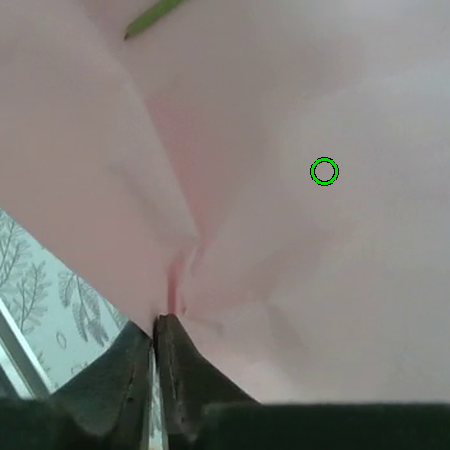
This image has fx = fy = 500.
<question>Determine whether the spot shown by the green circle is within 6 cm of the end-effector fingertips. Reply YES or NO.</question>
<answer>NO</answer>
